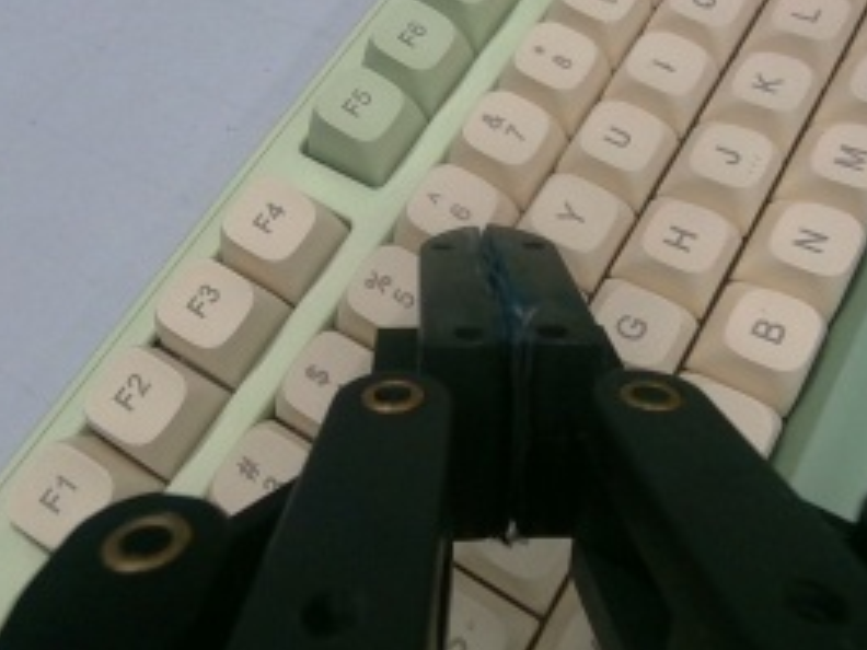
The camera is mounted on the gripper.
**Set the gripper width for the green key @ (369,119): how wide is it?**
1.8 cm

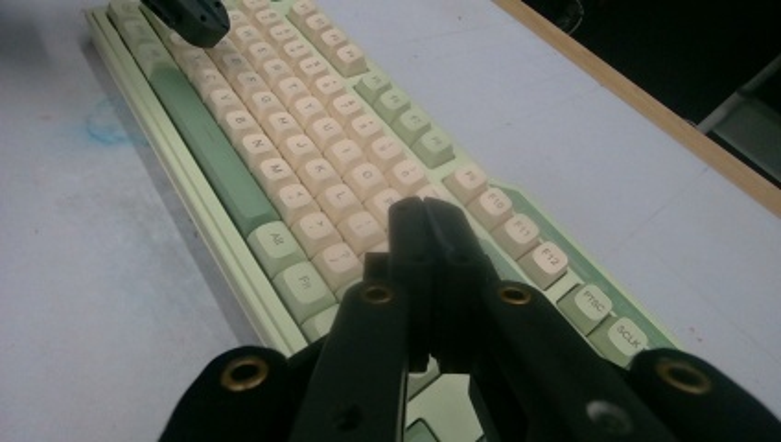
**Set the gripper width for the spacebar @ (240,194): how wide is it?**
1.7 cm

